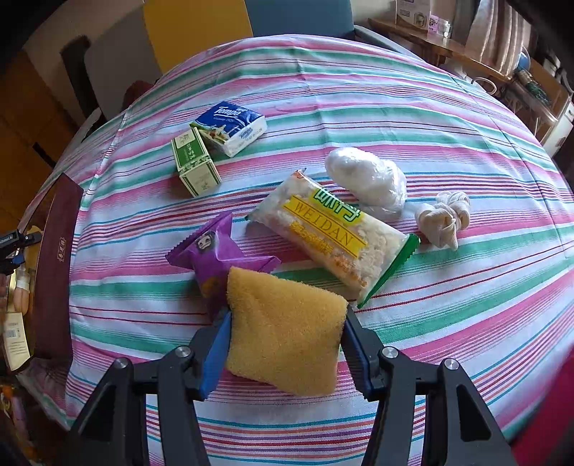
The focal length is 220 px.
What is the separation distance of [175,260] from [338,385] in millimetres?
131

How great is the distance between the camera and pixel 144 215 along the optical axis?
188 mm

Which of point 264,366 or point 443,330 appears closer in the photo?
point 264,366

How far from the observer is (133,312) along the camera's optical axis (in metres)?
0.147

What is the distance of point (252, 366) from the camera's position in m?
0.093

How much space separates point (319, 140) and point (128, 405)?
0.237 m

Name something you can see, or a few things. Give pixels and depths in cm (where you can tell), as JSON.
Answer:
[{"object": "knotted cloth", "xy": [445, 218], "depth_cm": 12.5}, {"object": "box", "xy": [53, 269]}, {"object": "Tempo tissue pack", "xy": [233, 125], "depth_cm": 18.6}, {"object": "green carton", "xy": [195, 161], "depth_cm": 16.6}, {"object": "purple packet", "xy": [215, 251], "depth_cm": 12.6}, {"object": "Weidan snack bag", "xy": [333, 233], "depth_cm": 13.0}]

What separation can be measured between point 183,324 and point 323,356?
104 mm

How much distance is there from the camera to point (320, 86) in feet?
0.791

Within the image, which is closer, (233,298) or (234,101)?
(233,298)

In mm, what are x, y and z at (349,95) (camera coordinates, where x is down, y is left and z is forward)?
(-201, -84, 225)

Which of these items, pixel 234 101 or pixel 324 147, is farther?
pixel 234 101

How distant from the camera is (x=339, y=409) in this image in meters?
0.106

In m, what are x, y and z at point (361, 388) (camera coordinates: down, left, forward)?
(0.050, -0.028, 0.066)

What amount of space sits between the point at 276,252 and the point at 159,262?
0.100 meters

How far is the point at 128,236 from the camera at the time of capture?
18.1cm

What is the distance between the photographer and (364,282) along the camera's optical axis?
121 mm

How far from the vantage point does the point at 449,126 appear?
0.627 ft
